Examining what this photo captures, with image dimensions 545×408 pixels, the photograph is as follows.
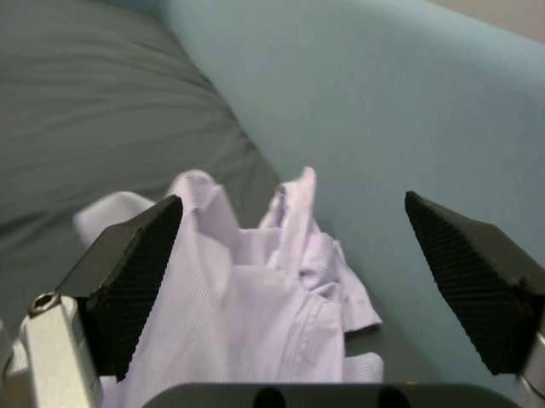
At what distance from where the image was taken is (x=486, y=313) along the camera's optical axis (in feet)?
0.261

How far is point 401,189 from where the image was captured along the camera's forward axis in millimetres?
491

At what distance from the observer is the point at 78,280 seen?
0.245 feet

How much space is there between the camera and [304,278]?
0.391m

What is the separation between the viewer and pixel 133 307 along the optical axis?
8.4 cm

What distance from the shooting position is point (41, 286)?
30.7 cm

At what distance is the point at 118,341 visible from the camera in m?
0.077

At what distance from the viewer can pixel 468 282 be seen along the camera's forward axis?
86 millimetres

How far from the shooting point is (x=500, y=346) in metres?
0.076

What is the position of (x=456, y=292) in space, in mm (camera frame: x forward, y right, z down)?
(92, 63, 22)

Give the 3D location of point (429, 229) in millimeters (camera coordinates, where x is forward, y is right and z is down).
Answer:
(106, 62, 7)

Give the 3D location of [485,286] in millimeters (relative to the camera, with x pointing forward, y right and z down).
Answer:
(79, 62, 18)
